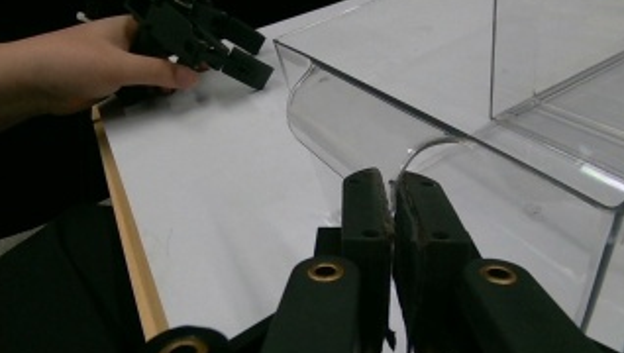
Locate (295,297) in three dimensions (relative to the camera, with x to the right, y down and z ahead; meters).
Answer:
(-0.002, 0.019, 0.066)

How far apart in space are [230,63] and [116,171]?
0.126 m

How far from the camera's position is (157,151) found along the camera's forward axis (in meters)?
0.340

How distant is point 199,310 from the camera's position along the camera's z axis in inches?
8.05

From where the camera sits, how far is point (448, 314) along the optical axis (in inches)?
3.04

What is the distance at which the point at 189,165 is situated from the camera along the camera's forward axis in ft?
1.031

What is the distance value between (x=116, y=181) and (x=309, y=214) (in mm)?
169

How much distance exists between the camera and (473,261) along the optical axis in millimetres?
73

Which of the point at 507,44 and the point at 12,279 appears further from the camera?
the point at 12,279

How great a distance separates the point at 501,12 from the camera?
22.6 centimetres

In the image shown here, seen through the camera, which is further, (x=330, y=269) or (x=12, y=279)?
(x=12, y=279)

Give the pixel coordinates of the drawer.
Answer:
[487,153]

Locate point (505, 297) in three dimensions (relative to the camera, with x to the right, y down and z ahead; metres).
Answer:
(0.030, 0.019, 0.063)

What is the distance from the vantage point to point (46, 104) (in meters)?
0.380

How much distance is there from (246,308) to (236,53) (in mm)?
240

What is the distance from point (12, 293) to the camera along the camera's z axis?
0.307 m

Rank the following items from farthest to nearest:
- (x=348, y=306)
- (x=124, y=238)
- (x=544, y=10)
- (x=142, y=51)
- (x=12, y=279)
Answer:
(x=142, y=51)
(x=12, y=279)
(x=124, y=238)
(x=544, y=10)
(x=348, y=306)

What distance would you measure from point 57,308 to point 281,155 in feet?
0.571
